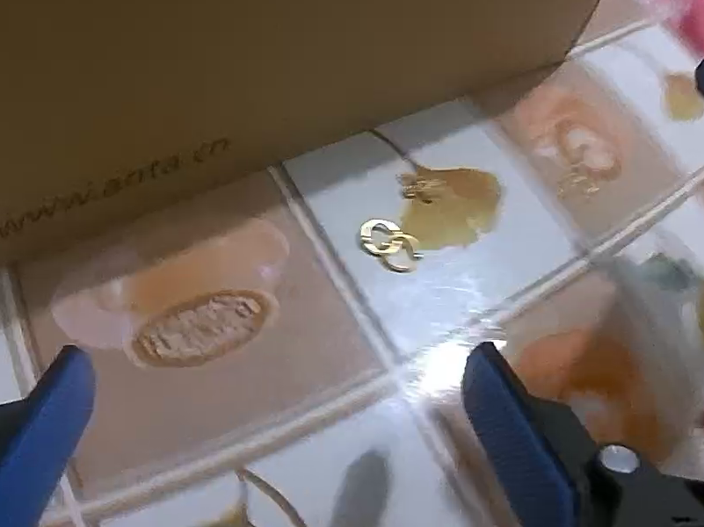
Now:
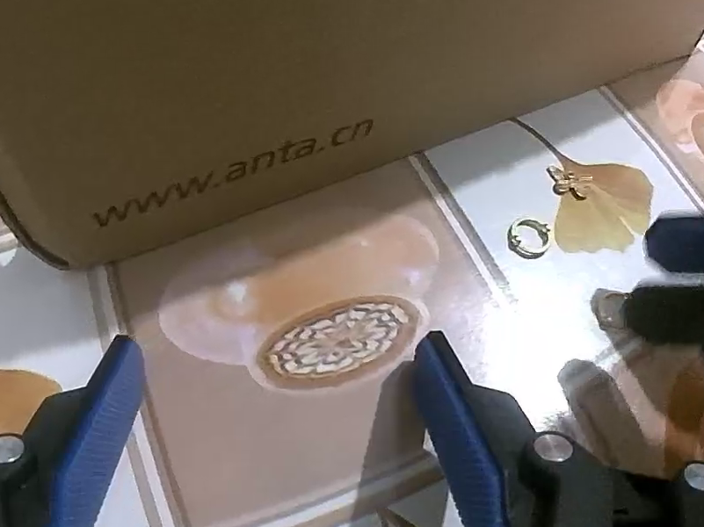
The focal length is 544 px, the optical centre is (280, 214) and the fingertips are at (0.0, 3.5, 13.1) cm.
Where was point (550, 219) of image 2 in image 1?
[397, 221]
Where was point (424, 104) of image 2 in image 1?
[278, 122]
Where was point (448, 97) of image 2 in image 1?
[302, 114]
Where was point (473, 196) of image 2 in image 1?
[325, 201]
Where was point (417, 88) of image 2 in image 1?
[265, 111]
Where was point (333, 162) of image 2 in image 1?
[200, 175]
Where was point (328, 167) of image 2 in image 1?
[195, 179]
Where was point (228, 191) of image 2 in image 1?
[107, 202]
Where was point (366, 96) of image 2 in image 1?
[222, 120]
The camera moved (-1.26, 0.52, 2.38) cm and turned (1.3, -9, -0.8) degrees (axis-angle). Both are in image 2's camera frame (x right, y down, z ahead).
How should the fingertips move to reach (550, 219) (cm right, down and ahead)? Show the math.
Same point in image 1: (397, 221)
Lens distortion: too large to triangulate
Depth by eye ≈ 14.2 cm
Right of the camera ≈ 7.7 cm
Down from the camera ≈ 0.1 cm
Offset = (right, down, depth) - fingertips = (7.7, 0.1, 14.2) - (0.0, 3.5, 13.1) = (7.7, -3.4, 1.1) cm
Is that point where the fingertips would close? no
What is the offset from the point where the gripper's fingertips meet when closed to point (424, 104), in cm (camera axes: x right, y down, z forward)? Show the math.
Same point in image 1: (278, 122)
Lens distortion: too large to triangulate
Depth by eye ≈ 13.5 cm
Right of the camera ≈ 3.7 cm
Down from the camera ≈ -2.9 cm
Offset = (right, down, depth) - fingertips = (3.7, -2.9, 13.5) - (0.0, 3.5, 13.1) = (3.7, -6.4, 0.4) cm
Is that point where the fingertips would close? no
